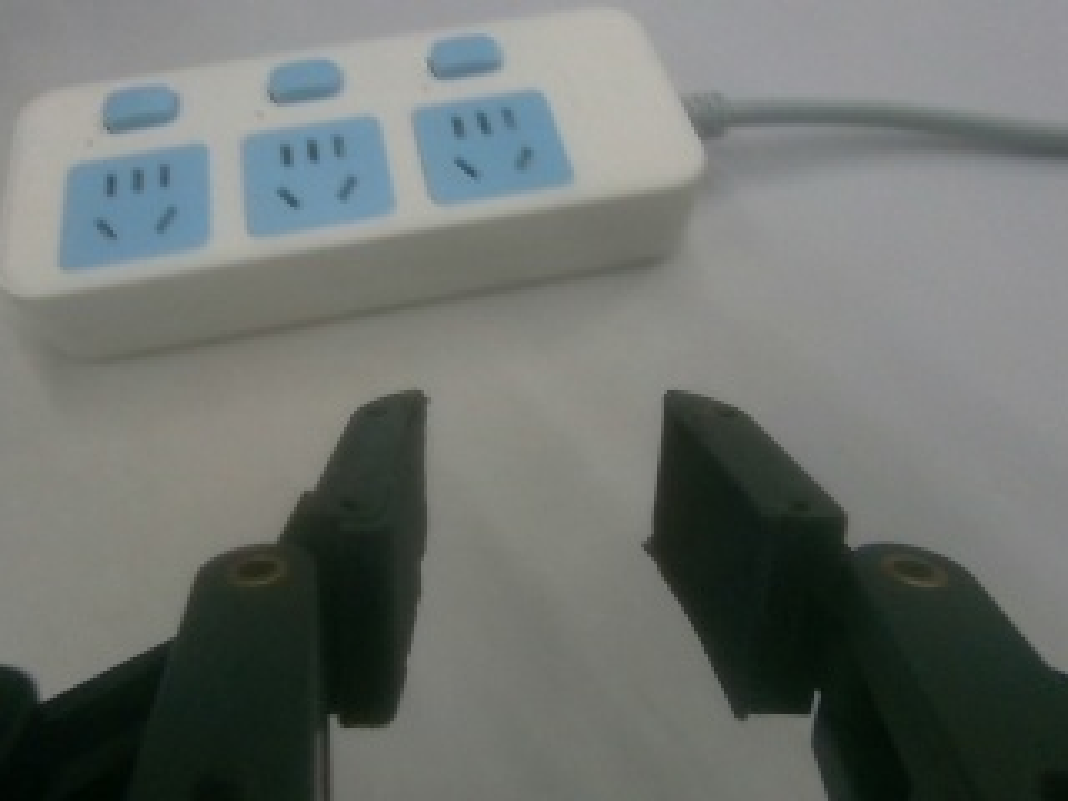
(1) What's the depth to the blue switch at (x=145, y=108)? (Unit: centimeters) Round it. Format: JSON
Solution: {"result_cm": 18}
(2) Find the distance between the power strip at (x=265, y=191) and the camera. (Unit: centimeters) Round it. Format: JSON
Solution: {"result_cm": 17}
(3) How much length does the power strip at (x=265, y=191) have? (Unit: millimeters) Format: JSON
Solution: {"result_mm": 164}
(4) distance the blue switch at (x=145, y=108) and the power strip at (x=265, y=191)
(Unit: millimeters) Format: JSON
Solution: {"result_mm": 45}
